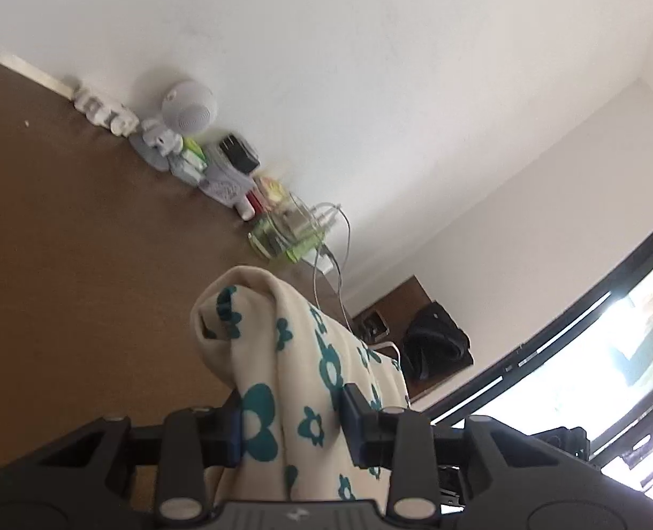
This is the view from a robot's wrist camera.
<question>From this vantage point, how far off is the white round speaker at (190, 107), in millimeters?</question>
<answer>That's 507mm.</answer>
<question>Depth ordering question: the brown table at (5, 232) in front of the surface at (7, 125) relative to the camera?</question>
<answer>yep</answer>
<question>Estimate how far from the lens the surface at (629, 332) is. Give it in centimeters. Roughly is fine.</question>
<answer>Its depth is about 147cm.</answer>
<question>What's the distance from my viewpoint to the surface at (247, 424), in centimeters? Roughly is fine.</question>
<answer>The depth is 12cm.</answer>
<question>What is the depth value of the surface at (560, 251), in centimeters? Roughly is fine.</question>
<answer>Approximately 149cm.</answer>
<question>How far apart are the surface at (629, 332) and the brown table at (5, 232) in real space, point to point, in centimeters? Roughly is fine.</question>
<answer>212cm</answer>
